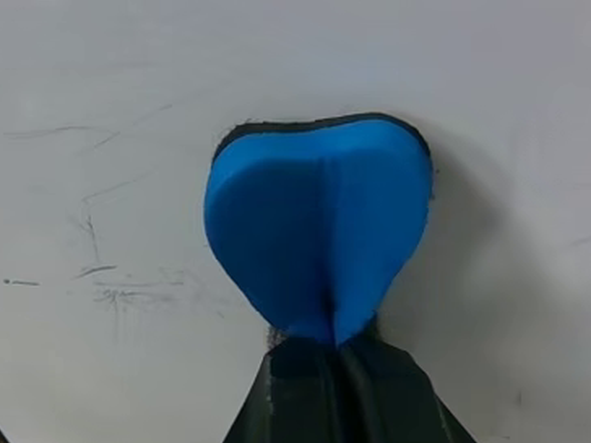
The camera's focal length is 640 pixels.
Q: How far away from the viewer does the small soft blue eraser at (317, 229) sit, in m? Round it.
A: 0.08 m
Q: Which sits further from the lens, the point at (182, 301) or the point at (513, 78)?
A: The point at (182, 301)
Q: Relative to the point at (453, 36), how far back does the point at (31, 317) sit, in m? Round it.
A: 0.05 m
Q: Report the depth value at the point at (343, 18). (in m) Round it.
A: 0.08 m
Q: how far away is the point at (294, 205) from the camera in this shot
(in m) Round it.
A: 0.08 m
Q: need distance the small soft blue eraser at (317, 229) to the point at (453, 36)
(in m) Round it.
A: 0.03 m
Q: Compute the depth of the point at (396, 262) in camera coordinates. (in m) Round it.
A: 0.08 m
